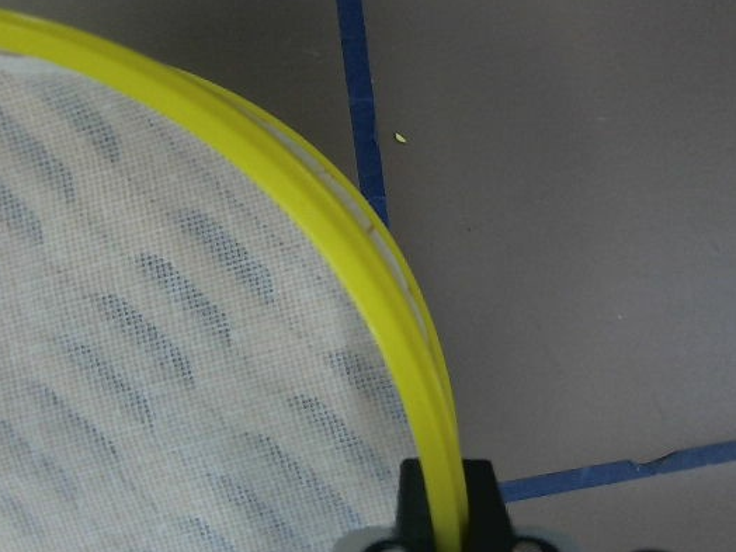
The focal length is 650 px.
The z-distance from the camera to the spot at pixel (299, 6) is 25.5 centimetres.
The z-distance from the camera to the spot at pixel (606, 375) is 28.9 centimetres.
The z-distance from the camera to the spot at pixel (260, 499) is 17.2 centimetres.
The z-distance from the camera to the spot at pixel (62, 271) is 16.2 centimetres.
The z-distance from the camera to the spot at pixel (627, 504) is 29.9 centimetres.
The z-distance from the camera to the spot at pixel (16, 287) is 16.4 centimetres.
The 3D distance between the spot at pixel (606, 375) and the spot at pixel (16, 287) comes to 23.4 centimetres.
